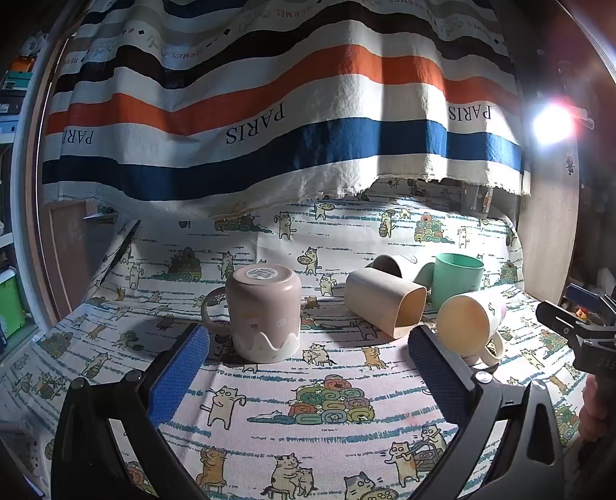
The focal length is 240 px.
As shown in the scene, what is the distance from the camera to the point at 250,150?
352mm

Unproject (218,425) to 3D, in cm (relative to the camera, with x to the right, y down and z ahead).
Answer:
(-7.5, 14.2, 15.3)

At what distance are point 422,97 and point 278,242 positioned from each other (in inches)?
15.20

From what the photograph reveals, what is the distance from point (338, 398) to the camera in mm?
193

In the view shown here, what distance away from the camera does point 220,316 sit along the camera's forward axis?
0.324 metres

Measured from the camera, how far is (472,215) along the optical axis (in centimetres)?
45.4

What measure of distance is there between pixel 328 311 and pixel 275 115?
32.2 cm

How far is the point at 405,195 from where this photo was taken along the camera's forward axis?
1.765 feet

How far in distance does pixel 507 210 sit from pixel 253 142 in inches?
25.51

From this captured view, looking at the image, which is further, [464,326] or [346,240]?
[346,240]

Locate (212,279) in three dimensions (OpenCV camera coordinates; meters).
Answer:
(-0.179, 0.042, 0.424)

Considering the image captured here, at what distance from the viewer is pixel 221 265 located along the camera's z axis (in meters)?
0.428

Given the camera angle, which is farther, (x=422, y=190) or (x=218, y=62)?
(x=422, y=190)

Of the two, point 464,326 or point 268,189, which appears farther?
point 268,189

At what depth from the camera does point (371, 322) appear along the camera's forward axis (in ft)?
1.005

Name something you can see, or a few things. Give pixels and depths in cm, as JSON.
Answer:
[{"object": "pink mug", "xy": [266, 312], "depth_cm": 22.0}, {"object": "striped cloth", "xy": [270, 115], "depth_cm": 33.4}]

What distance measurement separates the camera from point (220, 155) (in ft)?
1.186

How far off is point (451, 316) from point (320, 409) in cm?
18.9
